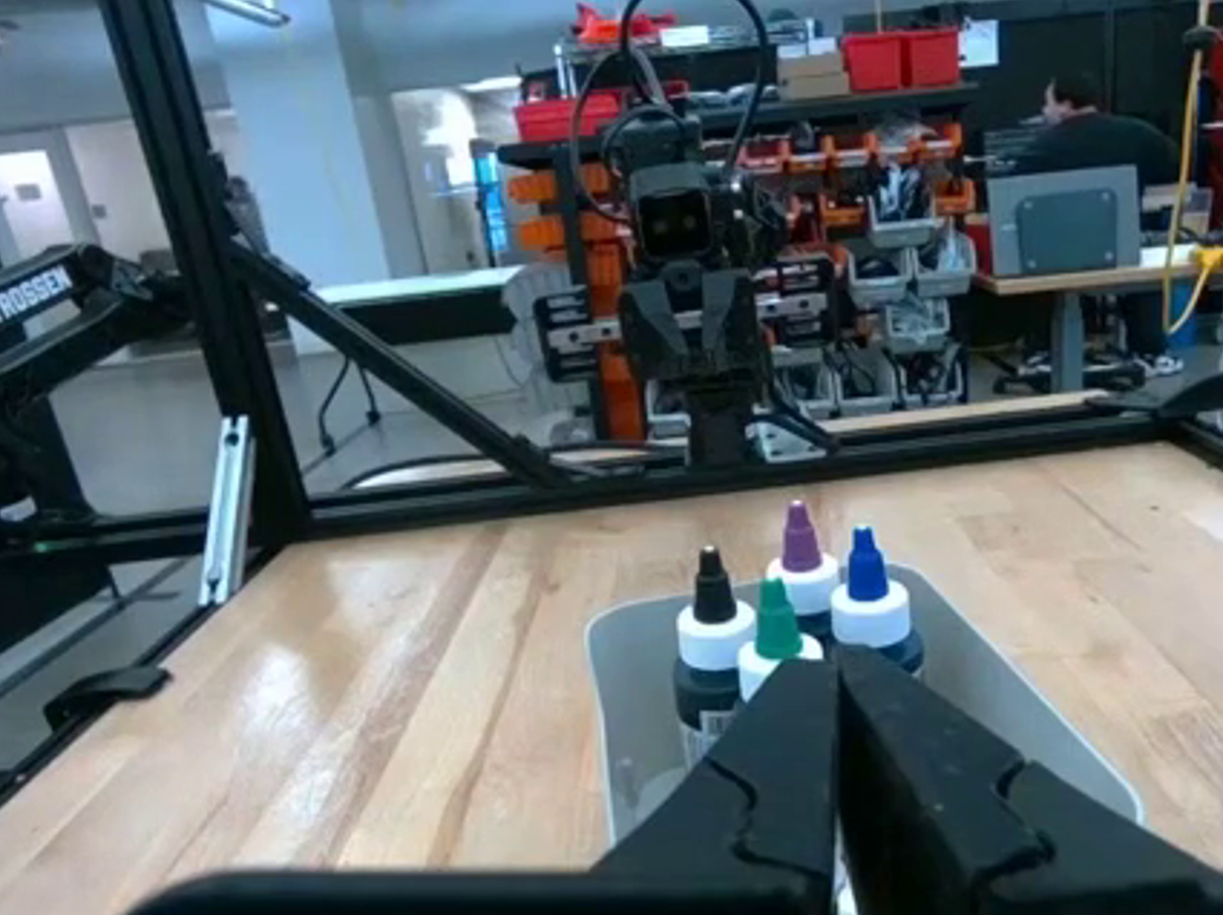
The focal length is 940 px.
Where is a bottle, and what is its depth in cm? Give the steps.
Position in the image: (873, 599)
Opposite edges: (832, 617), (909, 595)
Apparent span = sqrt((909 - 832)^2 + (617 - 595)^2) = 80 px
True span ≈ 2.8 cm
Depth = focal length * true span / apparent span = 940 * 2.8 / 80 = 32.9 cm
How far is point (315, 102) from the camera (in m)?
4.427
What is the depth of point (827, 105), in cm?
210.9
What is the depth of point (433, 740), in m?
0.450
